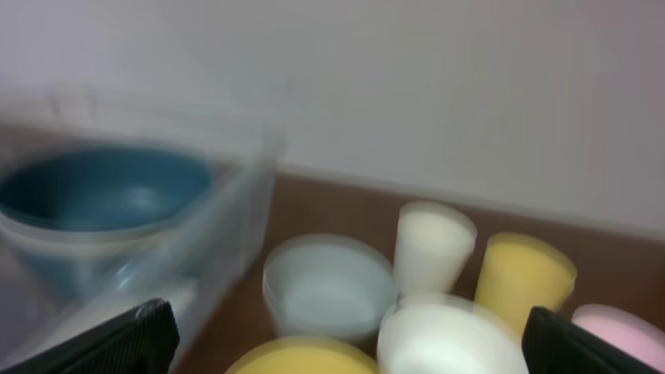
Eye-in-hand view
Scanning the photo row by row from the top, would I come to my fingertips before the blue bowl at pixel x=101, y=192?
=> No.
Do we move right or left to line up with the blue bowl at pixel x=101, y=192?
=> Looks like left.
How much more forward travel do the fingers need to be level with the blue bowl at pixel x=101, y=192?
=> 26.9 centimetres from the fingertips.
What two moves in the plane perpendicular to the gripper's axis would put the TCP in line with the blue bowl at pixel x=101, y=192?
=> Go 25.3 centimetres left and 7.6 centimetres down.
